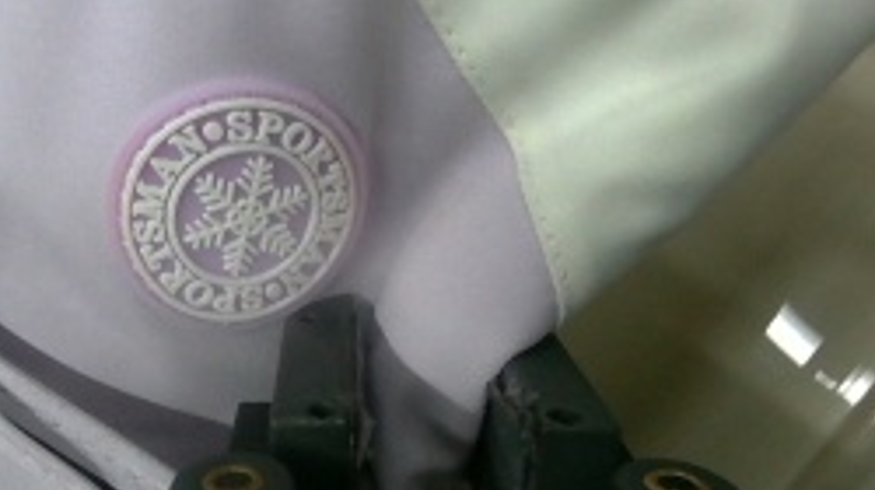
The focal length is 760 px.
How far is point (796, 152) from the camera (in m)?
0.168
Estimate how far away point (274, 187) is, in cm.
8.4
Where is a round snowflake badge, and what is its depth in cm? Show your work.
Pixel: (239, 197)
Edges: (120, 206), (355, 206)
Apparent span = 355 − 120 = 235 px
Actual span ≈ 2.6 cm
Distance from the camera = focal length × actual span / apparent span = 760 × 2.6 / 235 = 8.4 cm
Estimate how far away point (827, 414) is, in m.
0.149
